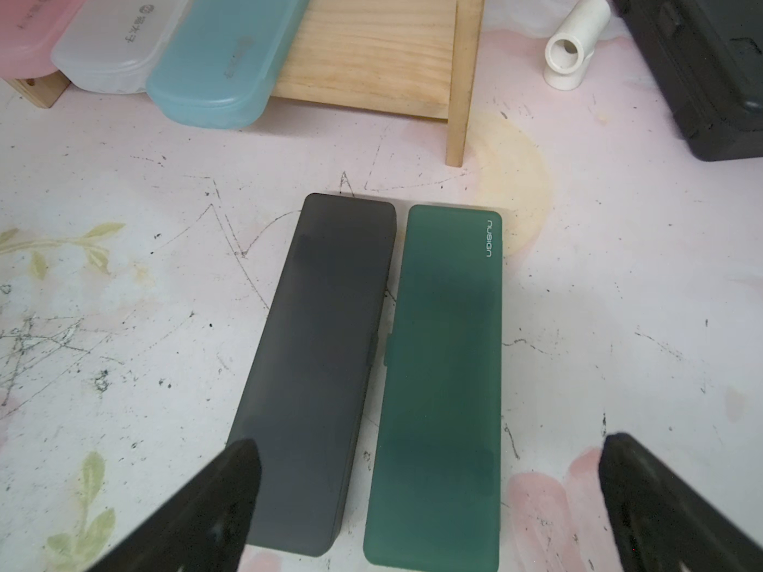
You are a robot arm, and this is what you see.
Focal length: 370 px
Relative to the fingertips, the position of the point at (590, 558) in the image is lower.
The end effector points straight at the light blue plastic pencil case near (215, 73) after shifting 14 centimetres to the left and 8 centimetres up.
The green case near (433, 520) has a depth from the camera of 19 centimetres.
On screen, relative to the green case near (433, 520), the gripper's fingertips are higher.
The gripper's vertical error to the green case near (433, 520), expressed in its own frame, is 11 centimetres down.
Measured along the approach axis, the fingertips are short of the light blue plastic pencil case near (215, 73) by 20 centimetres.
